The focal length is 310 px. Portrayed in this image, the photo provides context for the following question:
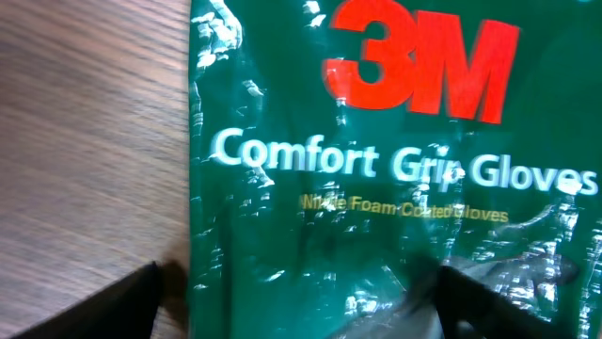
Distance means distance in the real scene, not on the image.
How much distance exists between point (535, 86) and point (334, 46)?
0.065 metres

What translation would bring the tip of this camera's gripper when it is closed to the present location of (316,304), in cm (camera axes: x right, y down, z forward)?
(0.6, 0.5, -0.6)

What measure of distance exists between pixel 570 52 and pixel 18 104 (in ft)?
0.580

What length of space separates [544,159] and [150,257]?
13.1 centimetres

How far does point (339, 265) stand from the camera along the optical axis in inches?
3.53

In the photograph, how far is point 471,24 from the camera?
93 millimetres

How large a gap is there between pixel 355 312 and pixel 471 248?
0.134 feet

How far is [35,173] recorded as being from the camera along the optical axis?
0.324ft

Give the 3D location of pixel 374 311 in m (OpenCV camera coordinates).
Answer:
(0.023, 0.043, 0.091)

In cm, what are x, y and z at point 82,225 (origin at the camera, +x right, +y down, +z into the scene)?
(-7.1, 1.9, 10.0)

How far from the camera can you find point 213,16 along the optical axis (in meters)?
0.089

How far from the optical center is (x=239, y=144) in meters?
0.088

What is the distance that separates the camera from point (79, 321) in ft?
0.199

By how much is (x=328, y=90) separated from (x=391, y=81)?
1.9 cm

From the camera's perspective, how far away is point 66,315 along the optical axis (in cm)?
6.2

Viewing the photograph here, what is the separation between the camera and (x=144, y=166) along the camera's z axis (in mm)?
101

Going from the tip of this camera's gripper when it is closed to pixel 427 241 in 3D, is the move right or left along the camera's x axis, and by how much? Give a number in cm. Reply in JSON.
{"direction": "right", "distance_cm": 3.9}

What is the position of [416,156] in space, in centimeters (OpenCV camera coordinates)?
(3.6, -0.4, 9.2)

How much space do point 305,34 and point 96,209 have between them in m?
0.088

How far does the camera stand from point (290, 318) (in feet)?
0.288

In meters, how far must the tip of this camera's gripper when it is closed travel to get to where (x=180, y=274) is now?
0.040
